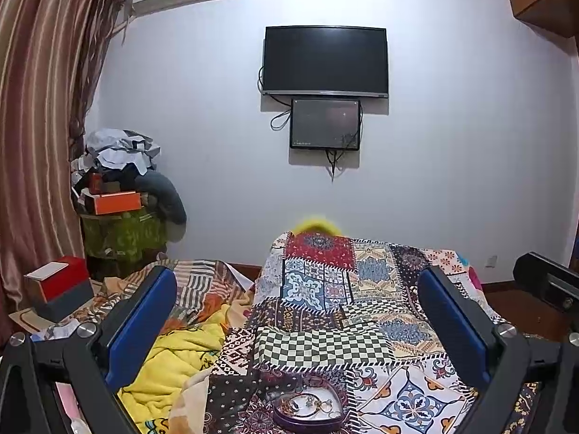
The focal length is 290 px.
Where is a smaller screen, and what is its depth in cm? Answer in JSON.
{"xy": [325, 124], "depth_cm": 159.2}
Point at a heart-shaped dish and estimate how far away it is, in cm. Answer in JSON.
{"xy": [310, 406], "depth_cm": 33.1}
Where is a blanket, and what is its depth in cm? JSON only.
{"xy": [173, 359], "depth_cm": 47.6}
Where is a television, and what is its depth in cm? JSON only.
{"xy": [325, 61], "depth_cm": 155.9}
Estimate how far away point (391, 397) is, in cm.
36.0
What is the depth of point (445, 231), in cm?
167.4
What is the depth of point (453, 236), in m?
1.672
